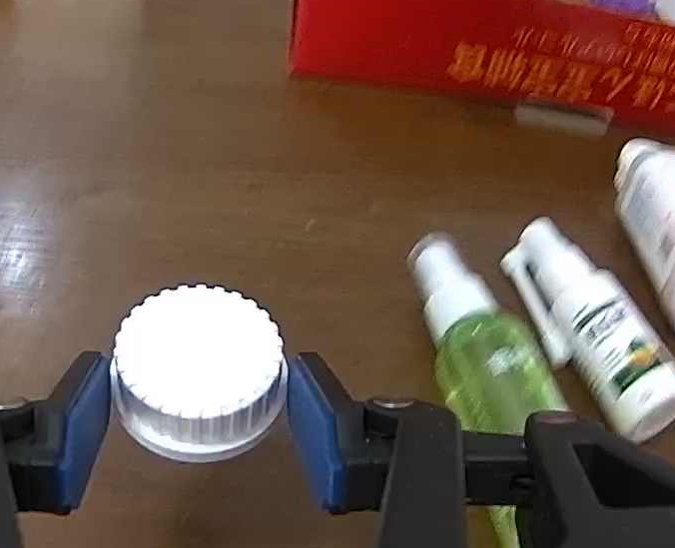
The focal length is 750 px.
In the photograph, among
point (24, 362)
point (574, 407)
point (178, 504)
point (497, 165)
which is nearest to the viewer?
point (178, 504)

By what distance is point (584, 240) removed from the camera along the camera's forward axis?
329 mm

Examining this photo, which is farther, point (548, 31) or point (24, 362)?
point (548, 31)

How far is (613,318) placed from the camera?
254 mm

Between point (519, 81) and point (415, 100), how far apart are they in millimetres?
60

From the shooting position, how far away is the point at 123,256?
276 mm

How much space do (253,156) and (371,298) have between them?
0.098 meters

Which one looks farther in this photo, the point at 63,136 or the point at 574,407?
the point at 63,136

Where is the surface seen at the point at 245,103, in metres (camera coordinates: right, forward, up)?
(-0.046, 0.367, 0.086)

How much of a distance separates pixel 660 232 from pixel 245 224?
17.6 cm

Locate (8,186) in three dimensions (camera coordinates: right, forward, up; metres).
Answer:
(-0.138, 0.292, 0.036)

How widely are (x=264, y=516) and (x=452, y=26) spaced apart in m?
0.267

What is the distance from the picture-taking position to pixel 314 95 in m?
0.383

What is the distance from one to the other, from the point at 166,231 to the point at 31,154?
0.080m

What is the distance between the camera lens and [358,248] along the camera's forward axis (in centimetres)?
30.1

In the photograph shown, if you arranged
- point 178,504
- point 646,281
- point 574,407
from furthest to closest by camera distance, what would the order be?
point 646,281, point 574,407, point 178,504

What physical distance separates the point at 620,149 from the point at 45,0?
1.187 ft

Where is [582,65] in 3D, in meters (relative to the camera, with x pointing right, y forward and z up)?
(0.138, 0.386, 0.110)

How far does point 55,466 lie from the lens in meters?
0.093

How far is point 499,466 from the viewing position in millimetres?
104

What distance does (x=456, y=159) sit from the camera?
1.182 feet

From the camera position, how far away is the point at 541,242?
290 millimetres

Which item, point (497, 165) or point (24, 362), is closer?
point (24, 362)
